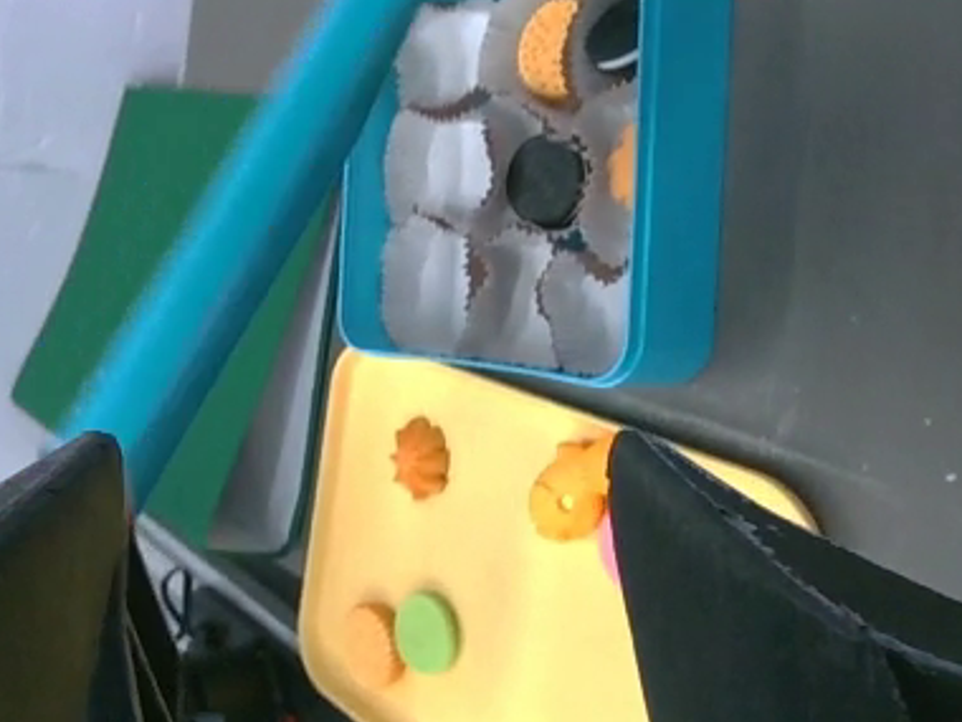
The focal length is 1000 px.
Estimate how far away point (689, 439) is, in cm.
42.9
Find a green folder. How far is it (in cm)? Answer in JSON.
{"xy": [173, 130], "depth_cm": 76.0}
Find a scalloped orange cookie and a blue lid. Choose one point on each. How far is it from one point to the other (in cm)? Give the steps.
Scalloped orange cookie: at (421, 457), depth ≈ 54.1 cm
Blue lid: at (163, 363), depth ≈ 17.2 cm
Gap in the image plane ≈ 8.9 cm
Depth gap = 54.1 - 17.2 = 36.9 cm
Straight-line distance = sqrt(gap in the image plane^2 + depth gap^2) = sqrt(8.9^2 + 36.9^2) = 38.0 cm
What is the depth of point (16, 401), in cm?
81.8
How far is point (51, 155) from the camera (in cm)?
80.9
